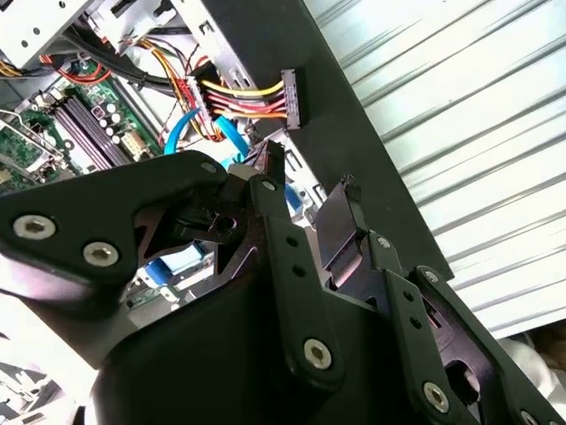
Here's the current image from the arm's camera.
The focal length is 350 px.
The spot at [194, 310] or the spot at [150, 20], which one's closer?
the spot at [194, 310]
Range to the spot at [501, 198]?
35.4 centimeters
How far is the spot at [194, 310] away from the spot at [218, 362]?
1.2 centimeters
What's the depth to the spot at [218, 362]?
6.2 centimeters
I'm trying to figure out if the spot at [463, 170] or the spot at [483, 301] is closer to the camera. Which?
the spot at [463, 170]
